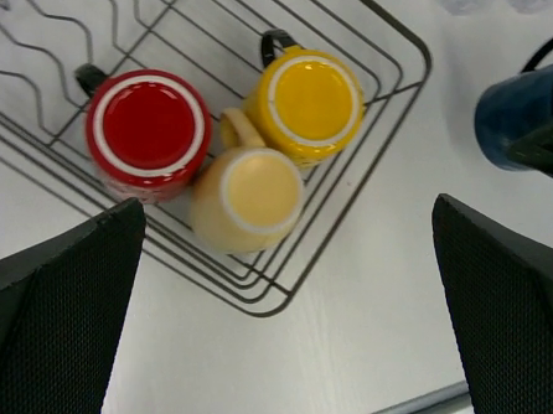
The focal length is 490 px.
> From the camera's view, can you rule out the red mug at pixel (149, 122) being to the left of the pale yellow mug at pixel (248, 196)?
No.
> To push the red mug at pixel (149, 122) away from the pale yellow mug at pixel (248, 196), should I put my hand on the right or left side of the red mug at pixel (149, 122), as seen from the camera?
Right.
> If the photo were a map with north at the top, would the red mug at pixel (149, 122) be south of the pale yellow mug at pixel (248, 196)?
No.
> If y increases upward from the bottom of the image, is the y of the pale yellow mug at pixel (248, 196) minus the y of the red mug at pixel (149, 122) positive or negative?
Negative.
